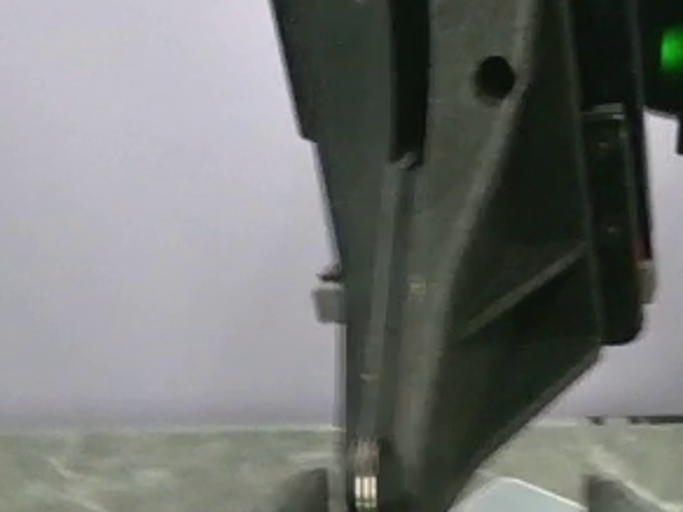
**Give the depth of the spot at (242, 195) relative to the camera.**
~78.3 cm

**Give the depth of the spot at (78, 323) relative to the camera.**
~84.7 cm

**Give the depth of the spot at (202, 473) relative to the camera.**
~74.0 cm

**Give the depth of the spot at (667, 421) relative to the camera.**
~76.2 cm

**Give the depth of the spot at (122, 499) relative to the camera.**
~71.7 cm

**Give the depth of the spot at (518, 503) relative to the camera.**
~62.3 cm

